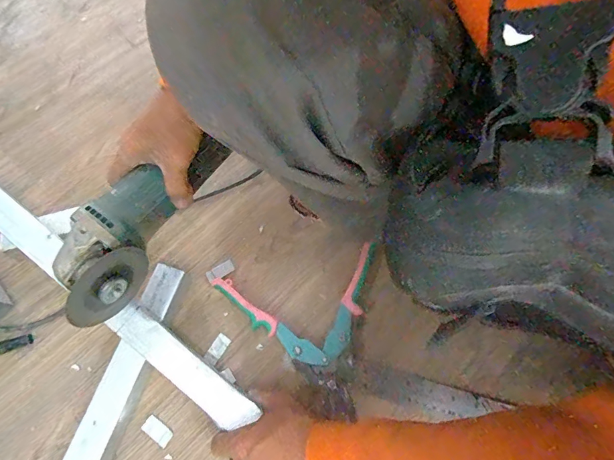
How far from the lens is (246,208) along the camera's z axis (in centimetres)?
57.0

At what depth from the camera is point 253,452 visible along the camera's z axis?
1.230 ft

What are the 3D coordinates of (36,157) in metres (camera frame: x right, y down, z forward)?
(-0.422, -0.113, 0.610)

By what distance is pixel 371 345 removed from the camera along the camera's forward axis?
1.622ft

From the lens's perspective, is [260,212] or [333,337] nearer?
[333,337]

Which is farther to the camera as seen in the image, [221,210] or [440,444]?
[221,210]

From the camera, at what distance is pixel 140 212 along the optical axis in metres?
0.393

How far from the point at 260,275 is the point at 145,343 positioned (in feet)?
0.547

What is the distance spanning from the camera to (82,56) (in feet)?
2.259

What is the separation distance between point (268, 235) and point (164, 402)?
0.243 metres

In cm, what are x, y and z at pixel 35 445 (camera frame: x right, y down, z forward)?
(-31.4, 24.9, 45.1)

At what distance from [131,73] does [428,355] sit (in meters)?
0.643

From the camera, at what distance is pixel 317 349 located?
47.4 cm

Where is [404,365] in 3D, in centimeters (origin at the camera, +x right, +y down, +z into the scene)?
(11.6, 16.2, 49.1)

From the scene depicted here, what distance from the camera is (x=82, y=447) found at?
0.412 metres

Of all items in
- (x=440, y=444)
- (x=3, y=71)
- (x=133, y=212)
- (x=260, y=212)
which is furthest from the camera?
(x=3, y=71)

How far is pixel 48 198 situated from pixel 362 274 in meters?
0.467

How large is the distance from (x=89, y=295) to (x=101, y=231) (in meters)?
0.061

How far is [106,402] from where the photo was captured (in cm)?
43.4

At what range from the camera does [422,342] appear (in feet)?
1.642

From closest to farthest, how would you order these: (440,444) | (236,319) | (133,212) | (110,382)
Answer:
(440,444), (133,212), (110,382), (236,319)

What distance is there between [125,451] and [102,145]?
0.435 meters

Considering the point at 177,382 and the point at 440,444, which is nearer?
the point at 440,444
